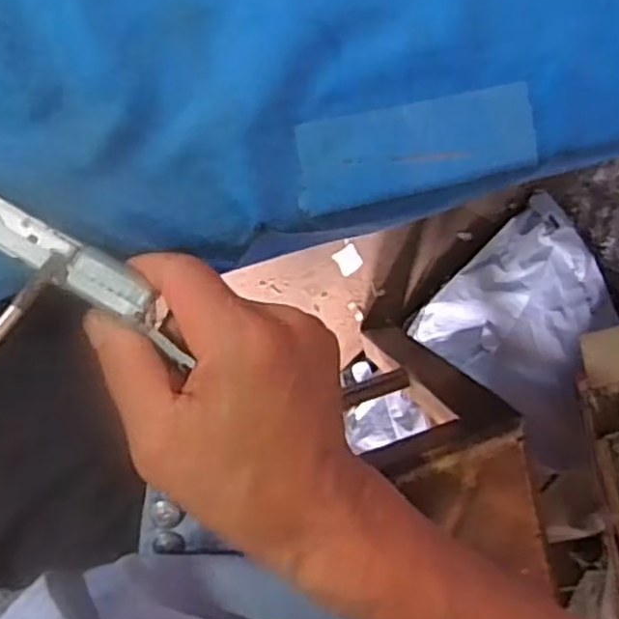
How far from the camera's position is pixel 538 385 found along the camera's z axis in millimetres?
1000

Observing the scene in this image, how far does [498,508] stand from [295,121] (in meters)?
0.399

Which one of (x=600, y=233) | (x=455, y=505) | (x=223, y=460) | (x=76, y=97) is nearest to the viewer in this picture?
(x=223, y=460)

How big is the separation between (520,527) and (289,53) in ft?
1.461

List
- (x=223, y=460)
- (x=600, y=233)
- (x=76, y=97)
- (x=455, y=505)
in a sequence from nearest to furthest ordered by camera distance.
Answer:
(x=223, y=460)
(x=76, y=97)
(x=455, y=505)
(x=600, y=233)

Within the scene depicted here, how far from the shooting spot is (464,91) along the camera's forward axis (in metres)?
0.320

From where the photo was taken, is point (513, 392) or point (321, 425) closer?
point (321, 425)

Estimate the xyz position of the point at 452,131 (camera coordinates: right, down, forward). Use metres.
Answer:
(0.067, -0.083, 0.323)

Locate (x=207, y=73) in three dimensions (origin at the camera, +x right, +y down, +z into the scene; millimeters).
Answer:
(-45, -104, 308)

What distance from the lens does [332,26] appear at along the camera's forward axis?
0.309 m

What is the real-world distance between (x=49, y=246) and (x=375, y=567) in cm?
18.0

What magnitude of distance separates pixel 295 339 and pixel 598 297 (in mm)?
807

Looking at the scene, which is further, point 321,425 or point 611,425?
point 611,425

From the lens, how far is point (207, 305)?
0.275 metres

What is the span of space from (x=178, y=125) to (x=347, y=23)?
3.48 inches

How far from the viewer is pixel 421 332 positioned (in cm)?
97.8

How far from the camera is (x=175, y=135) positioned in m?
0.310

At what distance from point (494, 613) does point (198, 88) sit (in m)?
0.250

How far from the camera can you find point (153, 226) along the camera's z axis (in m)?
0.312

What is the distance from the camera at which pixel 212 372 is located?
0.902ft

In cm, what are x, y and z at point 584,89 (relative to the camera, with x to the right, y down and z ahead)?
(13.2, -10.5, 32.6)

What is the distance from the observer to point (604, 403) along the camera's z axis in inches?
38.09

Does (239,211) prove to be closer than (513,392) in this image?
Yes
